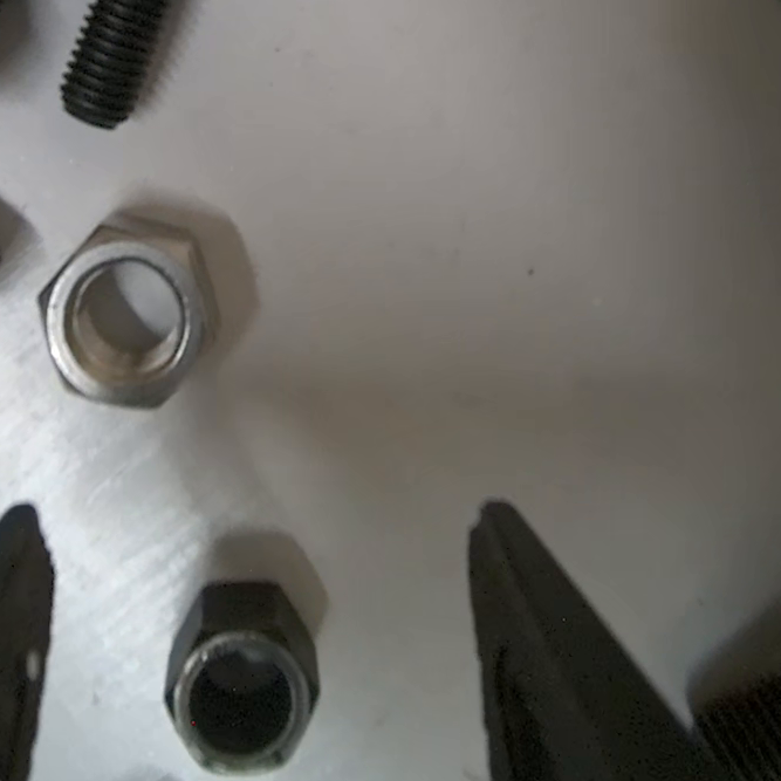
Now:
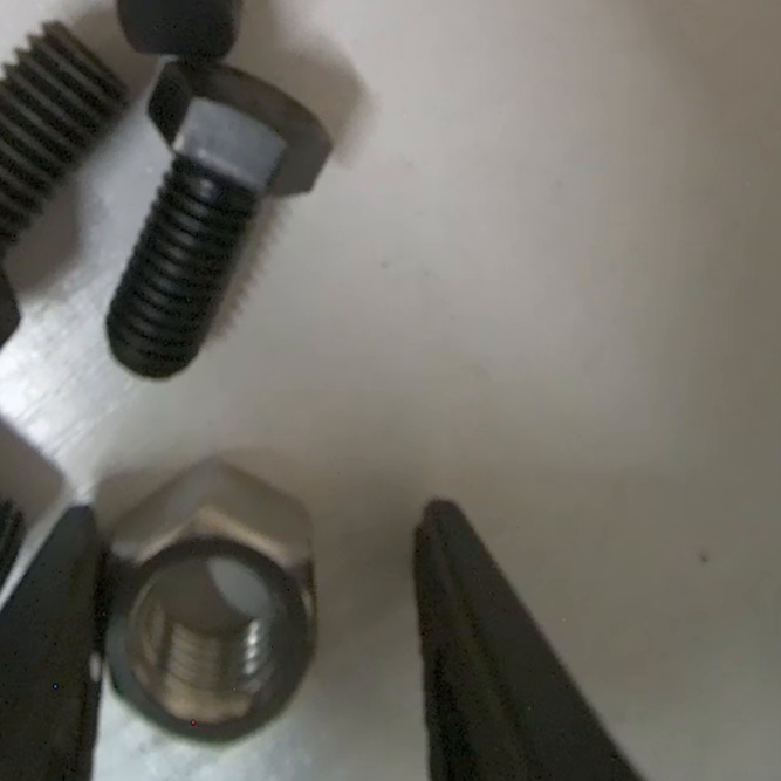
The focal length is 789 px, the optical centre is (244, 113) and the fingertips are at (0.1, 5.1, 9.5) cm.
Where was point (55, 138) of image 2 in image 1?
out of view
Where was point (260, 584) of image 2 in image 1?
[163, 289]
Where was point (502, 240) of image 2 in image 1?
[367, 28]
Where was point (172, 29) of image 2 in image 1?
out of view
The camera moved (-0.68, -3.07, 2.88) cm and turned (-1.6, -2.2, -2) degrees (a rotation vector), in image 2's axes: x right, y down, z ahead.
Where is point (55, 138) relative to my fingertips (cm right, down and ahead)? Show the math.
Same point in image 1: out of view, so can't triangulate
Depth by eye ≈ 8.5 cm
Right of the camera = (x - centre x) · depth / focal length = (55 - 244) · 8.5 / 789 = -2.0 cm
Down from the camera = (y - centre y) · depth / focal length = (138 - 113) · 8.5 / 789 = 0.3 cm
Offset = (right, down, depth) - fingertips = (-2.0, 0.3, 8.5) - (0.1, 5.1, 9.5) = (-2.1, -4.8, -1.0) cm
Is that point where the fingertips would close? no
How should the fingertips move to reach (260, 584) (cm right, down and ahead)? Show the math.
Same point in image 1: (163, 289)
Lens distortion: small
With the camera's turn undone = (163, 289) rotated by (1.6, 2.2, 2) degrees = (188, 263)
Disparity in y = 263 - 584 = -321 px
Pixels from centre = 263 - 113 = 150 px
Depth = (focal length · move down - pixels from centre · move ahead) / disparity = (789 · (-3.07) - 150 · 2.88) / (-321) = (-2422.23 - 432) / (-321) = -2854.23 / (-321) = 8.9 cm
Right of the camera ≈ 0.2 cm
Down from the camera ≈ 5.0 cm
Offset = (right, down, depth) - fingertips = (0.2, 5.0, 8.9) - (0.1, 5.1, 9.5) = (0.1, -0.1, -0.6) cm
Is that point where the fingertips would close? yes
